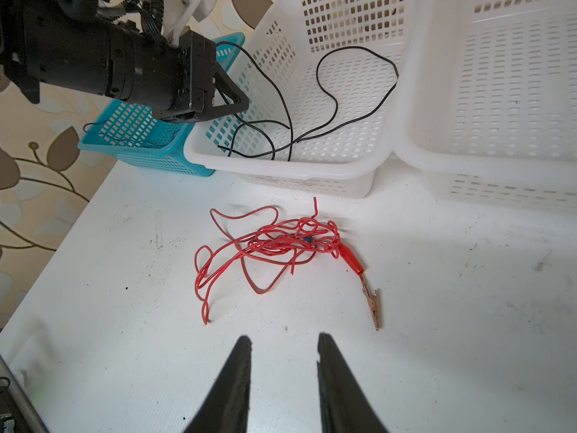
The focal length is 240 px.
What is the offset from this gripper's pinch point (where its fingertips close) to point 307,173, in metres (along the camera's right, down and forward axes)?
(0.020, -0.084, 0.117)

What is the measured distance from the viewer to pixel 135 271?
0.41 m

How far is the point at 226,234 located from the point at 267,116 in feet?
0.67

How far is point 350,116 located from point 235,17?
379 millimetres

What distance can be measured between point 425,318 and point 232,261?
0.21 m

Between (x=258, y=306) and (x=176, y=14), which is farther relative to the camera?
(x=258, y=306)

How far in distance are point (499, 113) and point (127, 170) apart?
0.71 metres

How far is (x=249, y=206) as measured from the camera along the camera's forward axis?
36.8cm

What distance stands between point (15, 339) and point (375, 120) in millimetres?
740

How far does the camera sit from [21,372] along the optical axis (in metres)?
0.41

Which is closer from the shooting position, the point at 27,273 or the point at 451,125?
the point at 451,125

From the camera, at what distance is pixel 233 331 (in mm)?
290

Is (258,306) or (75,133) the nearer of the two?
(258,306)

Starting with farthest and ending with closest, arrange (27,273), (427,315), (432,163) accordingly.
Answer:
(27,273)
(427,315)
(432,163)

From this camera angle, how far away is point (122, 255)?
0.44 m

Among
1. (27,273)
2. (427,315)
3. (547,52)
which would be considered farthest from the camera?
(27,273)

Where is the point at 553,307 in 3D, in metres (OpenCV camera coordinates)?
(0.205, 0.066, 0.193)

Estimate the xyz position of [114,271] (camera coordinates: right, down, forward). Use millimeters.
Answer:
(-311, 92, 429)

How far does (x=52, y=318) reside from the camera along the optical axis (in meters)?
0.44

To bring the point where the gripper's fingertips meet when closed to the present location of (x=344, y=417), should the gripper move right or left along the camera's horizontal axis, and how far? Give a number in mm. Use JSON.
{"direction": "right", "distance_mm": 16}

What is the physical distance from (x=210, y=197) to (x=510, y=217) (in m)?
0.39

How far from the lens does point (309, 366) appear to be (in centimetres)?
24.2

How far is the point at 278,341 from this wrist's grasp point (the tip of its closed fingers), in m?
0.19

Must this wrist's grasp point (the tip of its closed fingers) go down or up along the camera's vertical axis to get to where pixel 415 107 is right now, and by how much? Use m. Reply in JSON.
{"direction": "up", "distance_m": 0.132}

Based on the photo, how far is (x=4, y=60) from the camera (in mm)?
166

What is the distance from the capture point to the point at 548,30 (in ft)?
0.96

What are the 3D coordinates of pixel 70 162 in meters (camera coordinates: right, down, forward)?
(-0.561, -0.130, 0.608)
